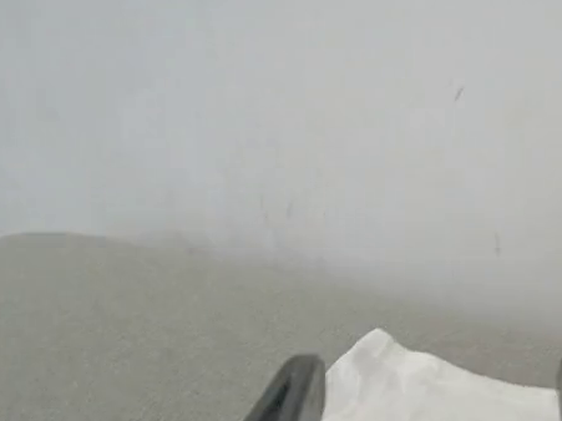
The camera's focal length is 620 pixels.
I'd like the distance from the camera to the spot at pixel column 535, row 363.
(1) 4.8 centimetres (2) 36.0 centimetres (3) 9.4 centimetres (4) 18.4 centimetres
(2)
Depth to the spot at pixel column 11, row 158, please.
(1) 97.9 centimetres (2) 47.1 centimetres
(1)
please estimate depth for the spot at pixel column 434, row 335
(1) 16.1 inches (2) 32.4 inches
(1)
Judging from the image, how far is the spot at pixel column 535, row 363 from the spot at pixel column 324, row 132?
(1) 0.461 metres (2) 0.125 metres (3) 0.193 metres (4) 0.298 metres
(4)
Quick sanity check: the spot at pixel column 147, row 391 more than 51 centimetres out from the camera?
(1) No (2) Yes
(1)
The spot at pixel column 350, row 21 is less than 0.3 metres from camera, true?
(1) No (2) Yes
(1)
